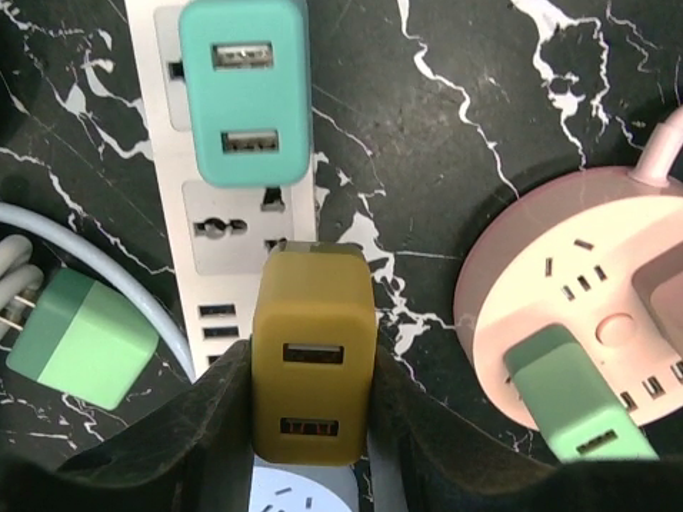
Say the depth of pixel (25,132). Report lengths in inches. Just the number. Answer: 7.5
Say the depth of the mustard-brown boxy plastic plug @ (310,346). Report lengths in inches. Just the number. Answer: 4.5
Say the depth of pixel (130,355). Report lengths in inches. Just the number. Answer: 8.2
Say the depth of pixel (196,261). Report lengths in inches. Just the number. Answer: 7.3
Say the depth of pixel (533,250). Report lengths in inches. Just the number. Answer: 7.6
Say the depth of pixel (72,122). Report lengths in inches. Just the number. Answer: 7.5
